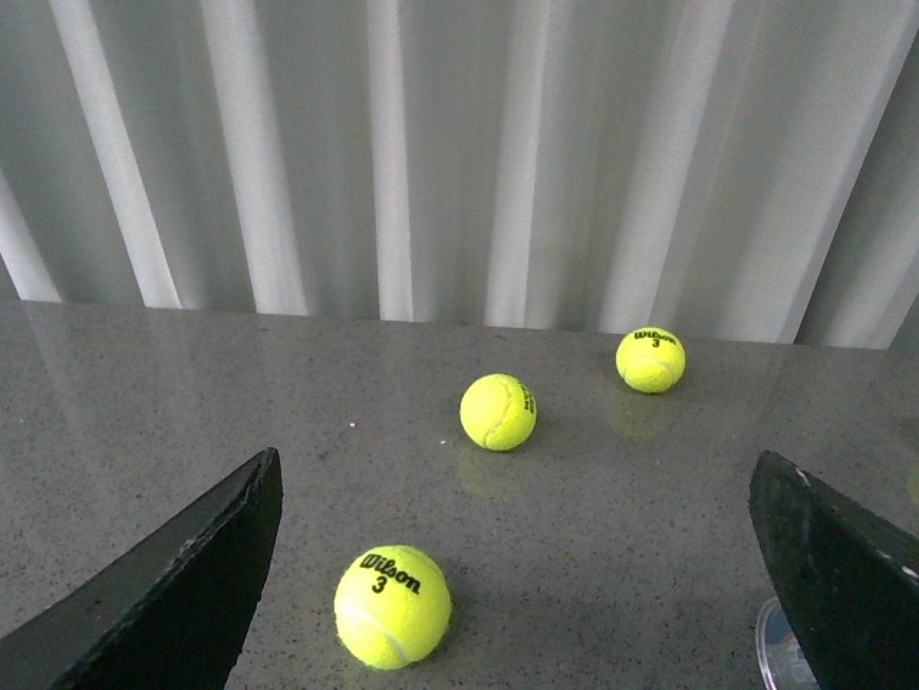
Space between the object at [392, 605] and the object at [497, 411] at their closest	0.15 meters
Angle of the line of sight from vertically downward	60 deg
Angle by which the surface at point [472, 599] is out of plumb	90 deg
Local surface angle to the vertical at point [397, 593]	67 deg
